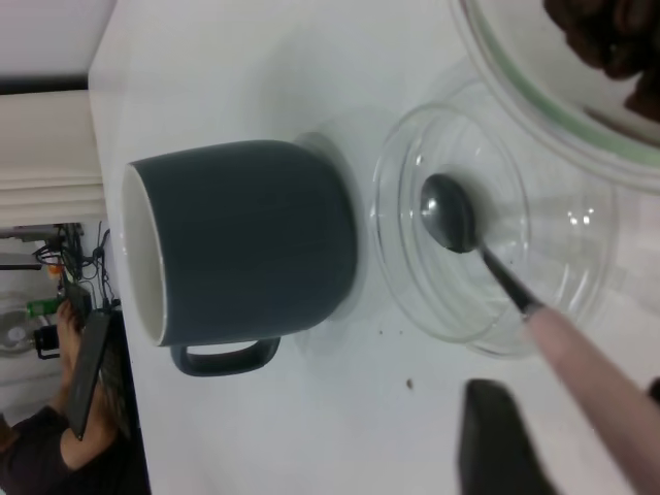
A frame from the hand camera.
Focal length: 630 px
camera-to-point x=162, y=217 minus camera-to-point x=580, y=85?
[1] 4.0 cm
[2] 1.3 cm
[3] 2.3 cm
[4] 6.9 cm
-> 4
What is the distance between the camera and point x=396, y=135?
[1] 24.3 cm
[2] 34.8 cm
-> 1
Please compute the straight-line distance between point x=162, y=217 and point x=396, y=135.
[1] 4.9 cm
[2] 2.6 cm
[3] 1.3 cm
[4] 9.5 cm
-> 4
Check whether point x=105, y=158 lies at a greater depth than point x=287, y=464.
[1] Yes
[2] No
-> 1
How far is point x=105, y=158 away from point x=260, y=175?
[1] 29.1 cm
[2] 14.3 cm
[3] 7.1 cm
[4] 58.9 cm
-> 4
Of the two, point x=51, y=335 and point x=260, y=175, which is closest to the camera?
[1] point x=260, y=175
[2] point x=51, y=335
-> 1
